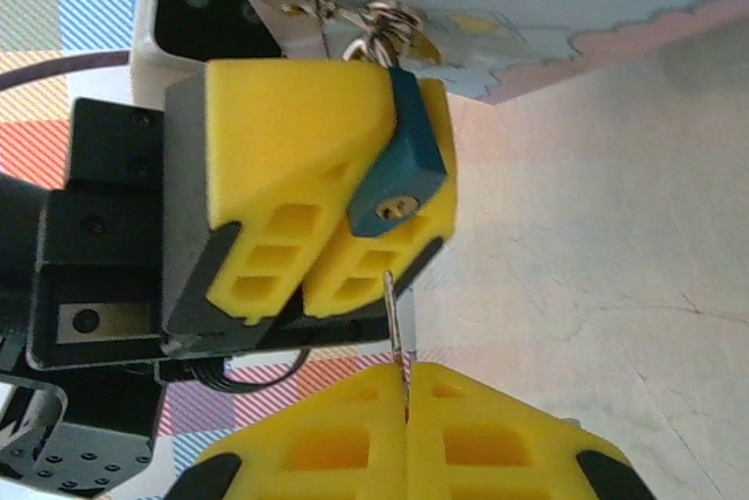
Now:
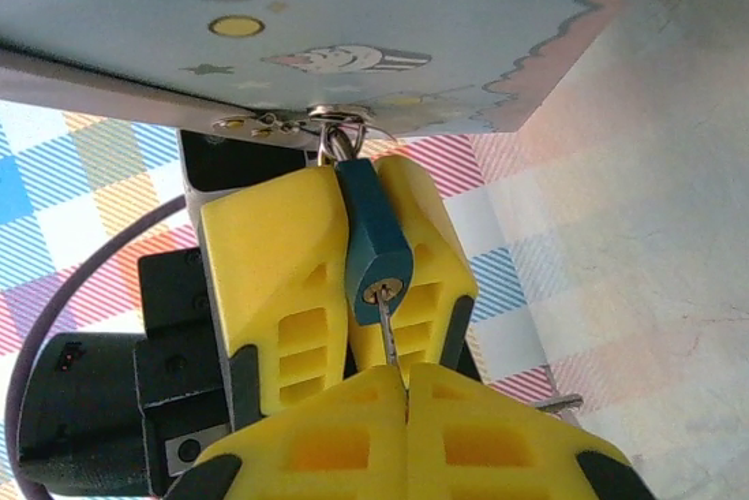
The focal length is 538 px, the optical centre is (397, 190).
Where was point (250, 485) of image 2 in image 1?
on the gripper
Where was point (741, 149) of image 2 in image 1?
[681, 156]
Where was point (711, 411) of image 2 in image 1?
[571, 392]
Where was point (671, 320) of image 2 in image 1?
[562, 307]
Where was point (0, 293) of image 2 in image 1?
out of view
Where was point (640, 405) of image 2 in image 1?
[502, 387]
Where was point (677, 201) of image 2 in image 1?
[605, 197]
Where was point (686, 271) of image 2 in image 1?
[592, 262]
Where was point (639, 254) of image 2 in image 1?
[550, 245]
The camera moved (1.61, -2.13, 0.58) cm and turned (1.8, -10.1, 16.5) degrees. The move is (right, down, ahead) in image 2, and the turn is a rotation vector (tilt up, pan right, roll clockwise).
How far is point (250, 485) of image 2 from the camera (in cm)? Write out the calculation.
In image 1: it moves with the camera, so can't triangulate
Estimated depth ≈ 5.8 cm
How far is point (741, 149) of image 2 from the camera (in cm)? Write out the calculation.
In image 1: (681, 156)
Lens distortion: small
Corrected for the turn = (681, 156) rotated by (-1.8, 10.1, -16.5) degrees = (791, 67)
Parallax in y = 67 - 149 = -82 px
Pixels from centre = 67 - 190 = -123 px
Depth = (focal length · move down - pixels from centre · move ahead) / parallax = (538 · (-2.13) - (-123) · 0.58) / (-82) = (-1145.94 - (-71.34)) / (-82) = -1074.6 / (-82) = 13.1 cm
